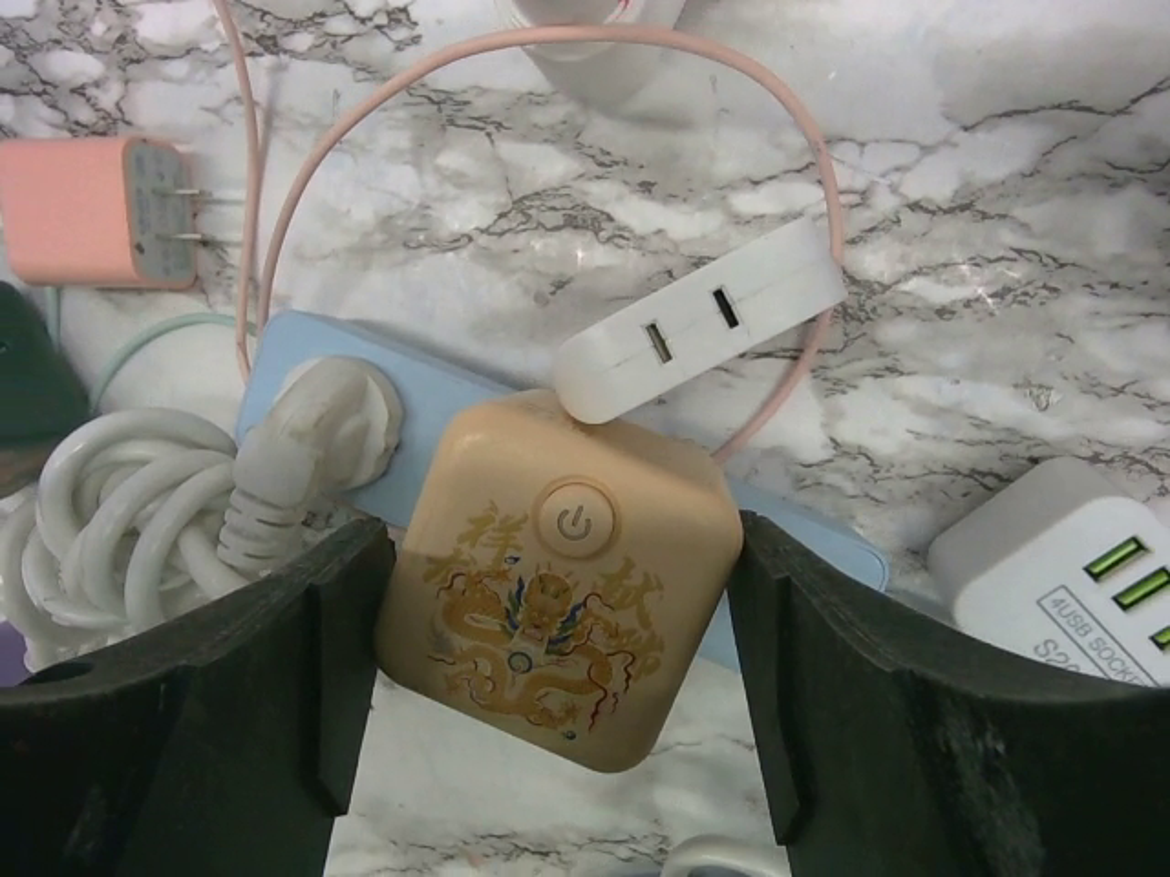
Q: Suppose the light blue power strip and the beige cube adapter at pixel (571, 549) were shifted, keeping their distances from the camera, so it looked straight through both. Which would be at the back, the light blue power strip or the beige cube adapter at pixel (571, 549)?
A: the light blue power strip
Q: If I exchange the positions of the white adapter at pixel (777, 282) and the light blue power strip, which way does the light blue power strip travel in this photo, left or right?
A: right
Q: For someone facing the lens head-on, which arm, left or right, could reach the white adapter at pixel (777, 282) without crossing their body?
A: left
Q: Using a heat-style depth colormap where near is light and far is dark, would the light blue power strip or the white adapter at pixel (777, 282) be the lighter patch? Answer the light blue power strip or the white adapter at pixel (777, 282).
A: the white adapter
